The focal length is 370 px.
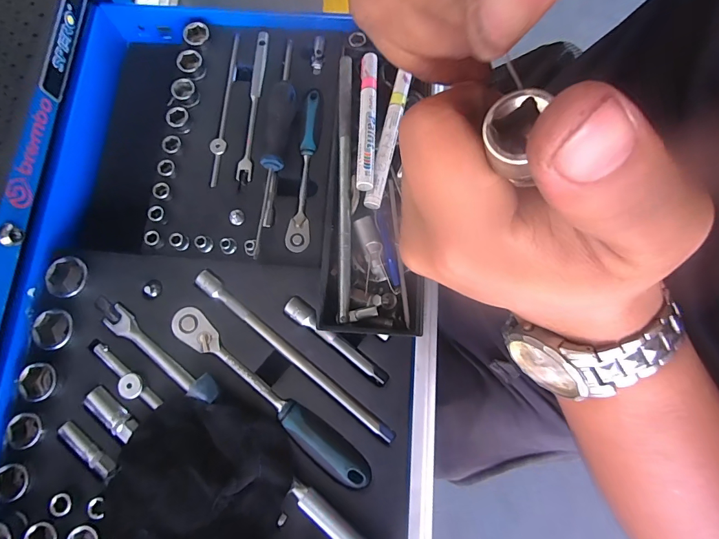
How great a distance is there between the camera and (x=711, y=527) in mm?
170

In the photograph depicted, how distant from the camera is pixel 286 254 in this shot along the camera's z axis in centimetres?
38.4

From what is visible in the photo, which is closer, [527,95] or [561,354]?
[527,95]

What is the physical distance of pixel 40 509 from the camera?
328 mm

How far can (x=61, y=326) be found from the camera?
1.243 feet

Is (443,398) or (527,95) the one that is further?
(443,398)

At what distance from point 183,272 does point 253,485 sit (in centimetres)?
21.6

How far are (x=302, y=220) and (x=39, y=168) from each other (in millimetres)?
255

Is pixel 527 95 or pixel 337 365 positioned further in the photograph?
pixel 337 365

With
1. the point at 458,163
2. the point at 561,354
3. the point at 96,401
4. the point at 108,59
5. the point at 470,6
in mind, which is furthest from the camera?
the point at 108,59

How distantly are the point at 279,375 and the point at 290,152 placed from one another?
0.775ft

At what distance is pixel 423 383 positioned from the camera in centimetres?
32.8

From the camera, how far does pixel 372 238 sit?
0.340 meters

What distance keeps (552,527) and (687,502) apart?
4.463 feet

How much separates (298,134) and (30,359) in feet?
1.140

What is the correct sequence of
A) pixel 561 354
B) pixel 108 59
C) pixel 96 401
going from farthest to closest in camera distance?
1. pixel 108 59
2. pixel 96 401
3. pixel 561 354

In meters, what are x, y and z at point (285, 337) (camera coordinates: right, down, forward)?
(-0.073, 0.067, 0.367)

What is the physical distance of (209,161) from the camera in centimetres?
40.5

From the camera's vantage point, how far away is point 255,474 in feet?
1.101

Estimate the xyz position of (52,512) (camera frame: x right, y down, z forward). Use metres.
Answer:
(-0.268, 0.212, 0.323)

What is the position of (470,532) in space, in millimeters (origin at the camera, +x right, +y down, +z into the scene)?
(358, 851, 1196)

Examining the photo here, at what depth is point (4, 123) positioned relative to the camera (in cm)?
32.9

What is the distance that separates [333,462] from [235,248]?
0.756 feet
